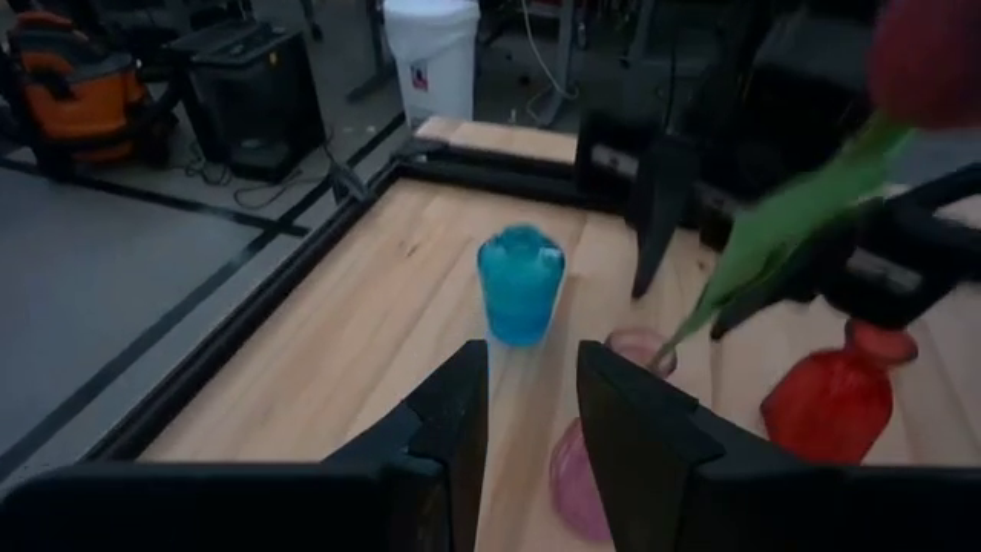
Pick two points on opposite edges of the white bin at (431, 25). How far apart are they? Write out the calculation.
Physical size ≈ 36.0 cm
Edge pixels: (397, 64), (472, 64)
Size in pixels = 472 - 397 = 75 px
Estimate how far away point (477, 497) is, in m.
0.088
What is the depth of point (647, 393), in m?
0.079
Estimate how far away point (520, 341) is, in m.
0.426
